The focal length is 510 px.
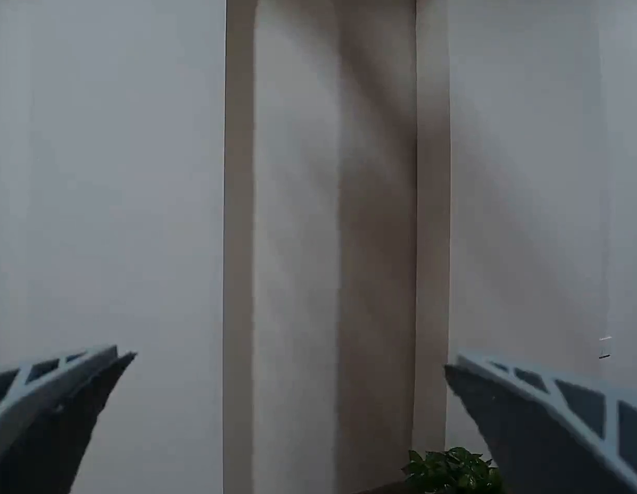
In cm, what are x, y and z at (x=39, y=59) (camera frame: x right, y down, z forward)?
(-67.8, -45.2, 112.6)

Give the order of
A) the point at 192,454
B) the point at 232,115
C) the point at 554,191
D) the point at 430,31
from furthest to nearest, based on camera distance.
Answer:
1. the point at 554,191
2. the point at 430,31
3. the point at 232,115
4. the point at 192,454

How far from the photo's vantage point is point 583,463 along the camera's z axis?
0.074 m

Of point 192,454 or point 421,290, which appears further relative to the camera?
point 421,290

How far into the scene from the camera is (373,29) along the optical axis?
5.867ft

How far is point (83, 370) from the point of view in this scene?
92mm

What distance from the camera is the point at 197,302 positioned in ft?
4.447

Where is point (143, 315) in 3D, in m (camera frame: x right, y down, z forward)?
(-0.451, 0.183, 1.291)

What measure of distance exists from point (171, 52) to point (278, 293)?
82.4 centimetres

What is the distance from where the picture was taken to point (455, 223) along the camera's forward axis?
5.739 feet

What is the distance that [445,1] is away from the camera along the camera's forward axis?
1702mm

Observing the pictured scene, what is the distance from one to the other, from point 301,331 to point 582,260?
4.009 ft

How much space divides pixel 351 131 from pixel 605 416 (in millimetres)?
1742

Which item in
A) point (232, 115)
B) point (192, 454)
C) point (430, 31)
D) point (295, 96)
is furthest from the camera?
point (430, 31)

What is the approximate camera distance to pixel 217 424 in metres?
1.405

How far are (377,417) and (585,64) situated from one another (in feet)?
5.516

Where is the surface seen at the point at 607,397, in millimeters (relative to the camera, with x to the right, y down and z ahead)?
(48, 25, 82)

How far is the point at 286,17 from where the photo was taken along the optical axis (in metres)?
1.623

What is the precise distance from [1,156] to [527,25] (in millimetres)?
1895

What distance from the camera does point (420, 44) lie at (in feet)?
6.023

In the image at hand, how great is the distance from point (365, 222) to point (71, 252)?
0.999m

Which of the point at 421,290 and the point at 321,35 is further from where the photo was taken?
the point at 421,290

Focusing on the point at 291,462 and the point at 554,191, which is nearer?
the point at 291,462
